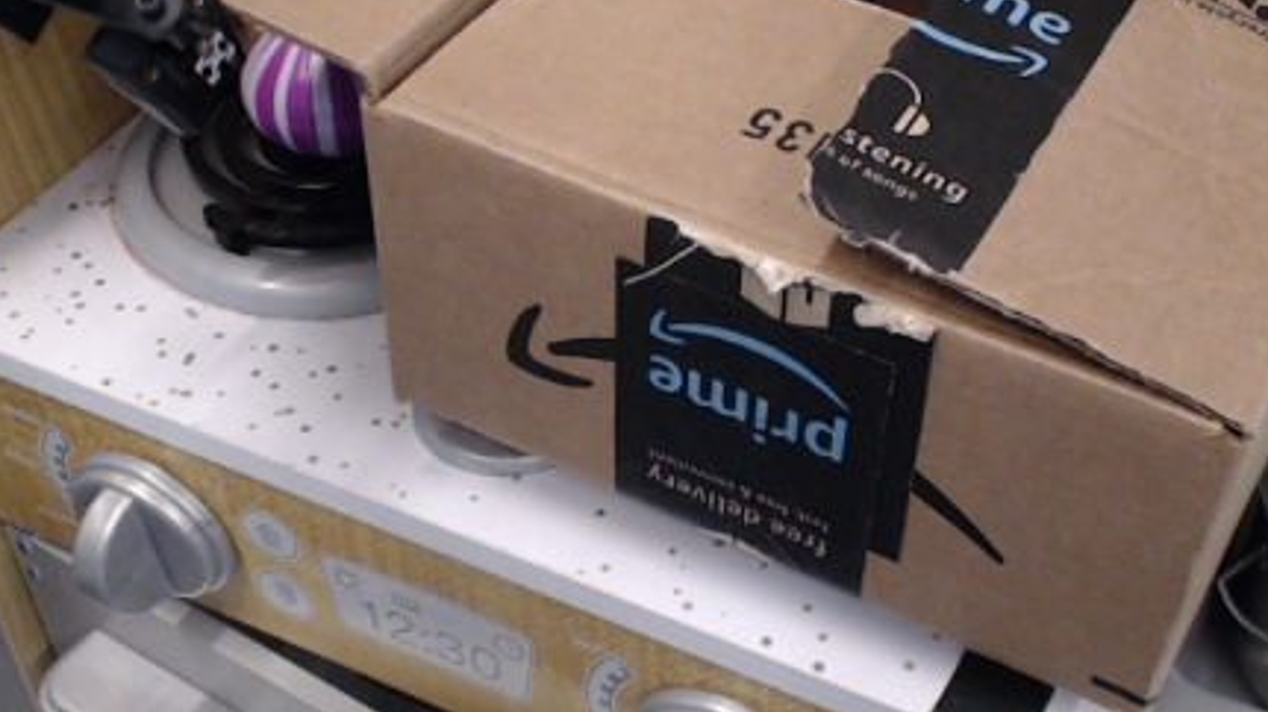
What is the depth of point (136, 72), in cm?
38.7
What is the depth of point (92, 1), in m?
0.37
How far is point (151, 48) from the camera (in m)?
0.39
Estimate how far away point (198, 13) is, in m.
0.40
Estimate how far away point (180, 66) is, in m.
0.40
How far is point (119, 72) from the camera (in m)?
0.39
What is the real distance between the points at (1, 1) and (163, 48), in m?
0.07
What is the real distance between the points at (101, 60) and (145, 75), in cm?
1.0
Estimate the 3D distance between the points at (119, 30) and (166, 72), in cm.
1.3
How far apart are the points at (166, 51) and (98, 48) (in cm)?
1.5
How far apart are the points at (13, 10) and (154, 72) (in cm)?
7.3
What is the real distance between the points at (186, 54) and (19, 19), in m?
0.08
